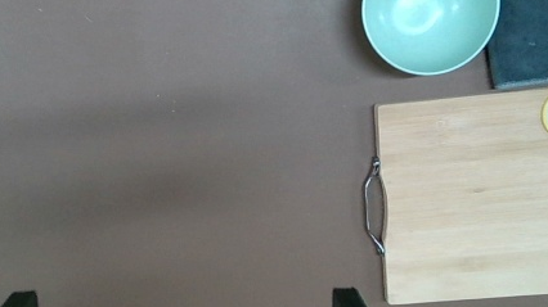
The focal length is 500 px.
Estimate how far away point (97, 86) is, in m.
0.568
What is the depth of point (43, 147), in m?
0.582
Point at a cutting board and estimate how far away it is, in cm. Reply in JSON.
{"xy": [495, 201], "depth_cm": 55.2}
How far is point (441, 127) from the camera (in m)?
0.543
